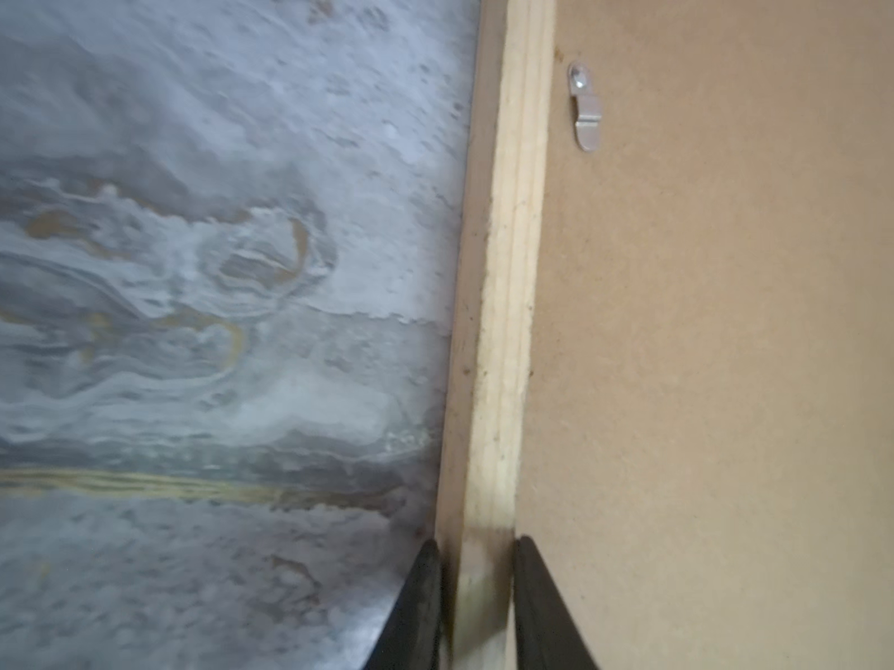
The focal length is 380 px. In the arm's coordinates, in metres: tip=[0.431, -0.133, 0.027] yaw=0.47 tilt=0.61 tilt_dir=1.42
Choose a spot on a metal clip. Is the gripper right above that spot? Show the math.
Metal clip: at (586, 103)
Where the gripper would land: (473, 563)
Gap right in the picture ~ 0.041 m
Gap up in the picture ~ 0.123 m
Picture right, in the arm's axes = (cos(yaw), sin(yaw)) = (cos(0.47), sin(0.47)) = (0.892, 0.453)
Picture up, in the arm's axes = (-sin(yaw), cos(yaw)) = (-0.453, 0.892)
Move = gap right * picture right + gap up * picture up = 0.041 * (0.892, 0.453) + 0.123 * (-0.453, 0.892) = (-0.019, 0.128) m
Goal = tip + move = (0.431, -0.133) + (-0.019, 0.128) = (0.412, -0.005) m
Length of the move = sqrt((-0.019)**2 + 0.128**2) = 0.129 m
Lined up (within 0.02 m)? 0.129 >= 0.02, so no
